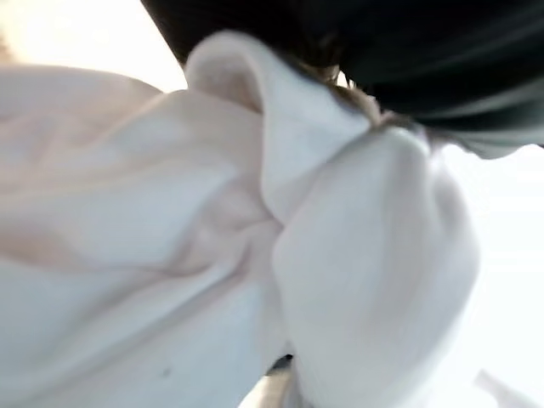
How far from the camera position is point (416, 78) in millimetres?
60

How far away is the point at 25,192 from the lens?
7.6 cm

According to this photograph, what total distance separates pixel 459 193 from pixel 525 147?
0.027 m

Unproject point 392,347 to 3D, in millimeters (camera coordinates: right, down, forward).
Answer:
(27, 31, 63)

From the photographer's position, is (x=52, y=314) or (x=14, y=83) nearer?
(x=52, y=314)

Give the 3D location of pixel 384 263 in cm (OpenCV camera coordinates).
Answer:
(2.7, 1.1, 6.8)

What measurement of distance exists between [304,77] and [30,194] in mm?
83

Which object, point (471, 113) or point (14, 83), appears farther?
point (14, 83)

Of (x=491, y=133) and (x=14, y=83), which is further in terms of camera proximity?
(x=14, y=83)

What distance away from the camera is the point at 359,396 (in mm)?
68

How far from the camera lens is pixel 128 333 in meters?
0.069

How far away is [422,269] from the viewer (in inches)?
2.59

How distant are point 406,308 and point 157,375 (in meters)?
0.063

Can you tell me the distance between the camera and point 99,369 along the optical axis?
0.068 meters

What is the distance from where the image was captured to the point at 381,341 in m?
0.064

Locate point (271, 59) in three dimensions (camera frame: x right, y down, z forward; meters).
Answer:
(-0.002, -0.040, 0.067)

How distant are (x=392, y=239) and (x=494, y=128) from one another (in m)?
0.037

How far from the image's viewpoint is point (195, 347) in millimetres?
67

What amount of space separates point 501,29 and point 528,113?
0.026m

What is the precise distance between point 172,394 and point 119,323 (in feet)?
0.074

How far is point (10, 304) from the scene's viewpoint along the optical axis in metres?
0.067
